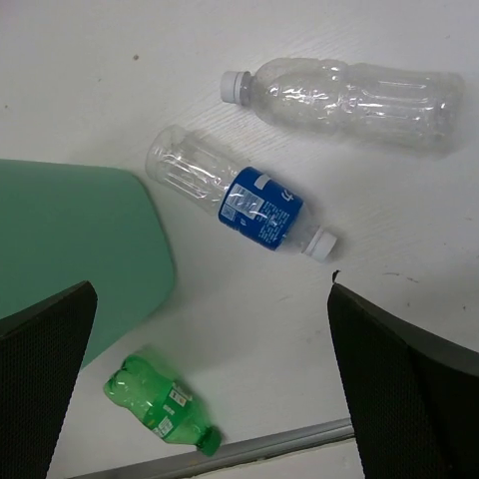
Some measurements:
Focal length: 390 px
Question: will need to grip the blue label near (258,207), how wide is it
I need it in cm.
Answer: Close to 6.8 centimetres.

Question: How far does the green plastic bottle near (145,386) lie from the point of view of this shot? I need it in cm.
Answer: Estimated at 47.3 centimetres.

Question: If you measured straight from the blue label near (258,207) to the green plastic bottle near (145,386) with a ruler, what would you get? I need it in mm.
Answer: They're about 265 millimetres apart.

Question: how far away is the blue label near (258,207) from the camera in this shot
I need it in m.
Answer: 0.372 metres, roughly.

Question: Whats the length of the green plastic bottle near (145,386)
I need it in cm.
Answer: Probably 16.0 centimetres.

